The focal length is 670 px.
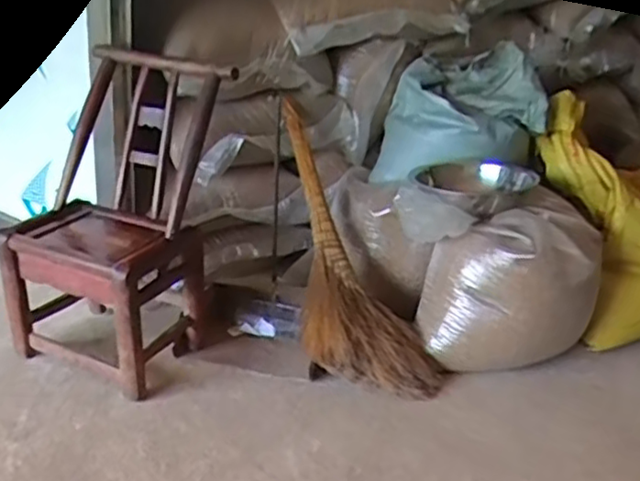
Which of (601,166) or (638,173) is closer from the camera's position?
(601,166)

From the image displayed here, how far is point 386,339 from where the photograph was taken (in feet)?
4.713

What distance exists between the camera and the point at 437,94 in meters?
1.591

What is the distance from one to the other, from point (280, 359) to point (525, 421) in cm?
53.7

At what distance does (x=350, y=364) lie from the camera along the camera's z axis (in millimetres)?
1376

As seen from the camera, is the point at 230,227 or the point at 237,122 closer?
the point at 237,122

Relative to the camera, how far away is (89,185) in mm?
1646

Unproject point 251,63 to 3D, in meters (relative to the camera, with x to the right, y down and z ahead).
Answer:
(-0.162, -0.419, 1.579)

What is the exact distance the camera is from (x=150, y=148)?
1423 millimetres

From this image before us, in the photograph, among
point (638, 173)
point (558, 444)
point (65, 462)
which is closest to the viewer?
point (65, 462)

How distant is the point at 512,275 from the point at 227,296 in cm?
66.2

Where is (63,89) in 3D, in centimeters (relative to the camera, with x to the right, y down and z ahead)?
(-65.4, -38.5, 168.9)

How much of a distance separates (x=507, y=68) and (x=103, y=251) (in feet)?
3.429

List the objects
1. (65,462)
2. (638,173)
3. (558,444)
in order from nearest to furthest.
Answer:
1. (65,462)
2. (558,444)
3. (638,173)

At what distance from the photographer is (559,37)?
165.0cm

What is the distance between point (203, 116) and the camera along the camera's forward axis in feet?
4.165

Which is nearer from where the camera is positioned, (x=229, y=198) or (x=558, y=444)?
(x=558, y=444)

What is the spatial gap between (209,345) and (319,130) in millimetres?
617

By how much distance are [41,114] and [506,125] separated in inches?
47.19

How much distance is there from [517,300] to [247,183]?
2.346 ft

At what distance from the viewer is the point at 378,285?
1.630 m

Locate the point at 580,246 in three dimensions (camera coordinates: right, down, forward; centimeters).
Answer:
(56.4, 1.3, 144.8)

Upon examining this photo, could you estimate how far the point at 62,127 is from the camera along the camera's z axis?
1734mm
